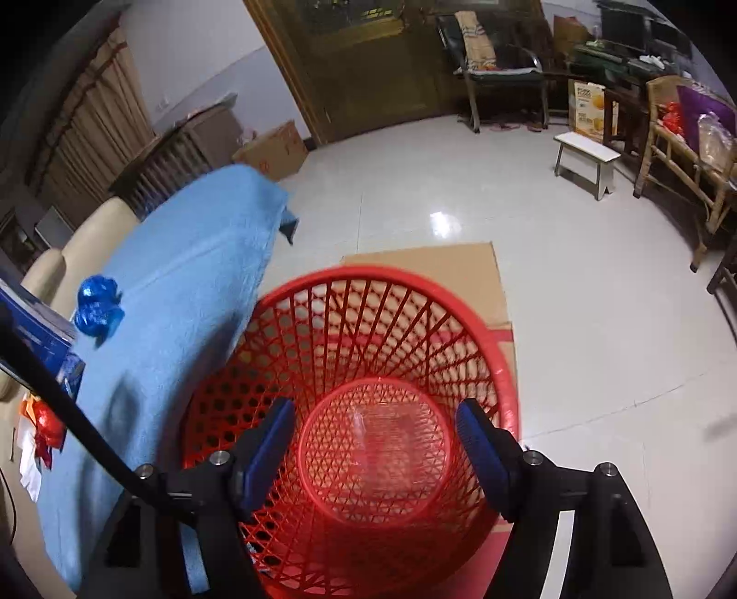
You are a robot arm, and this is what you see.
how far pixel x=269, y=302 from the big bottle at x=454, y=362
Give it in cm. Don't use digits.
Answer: Not visible.
